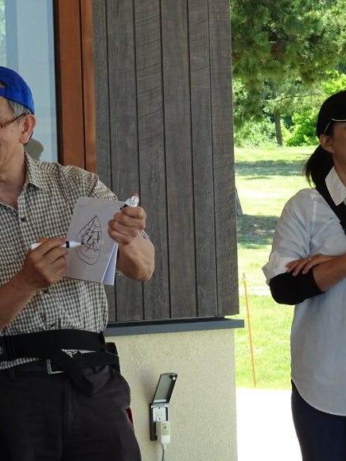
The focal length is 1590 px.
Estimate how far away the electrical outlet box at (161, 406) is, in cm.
746.2
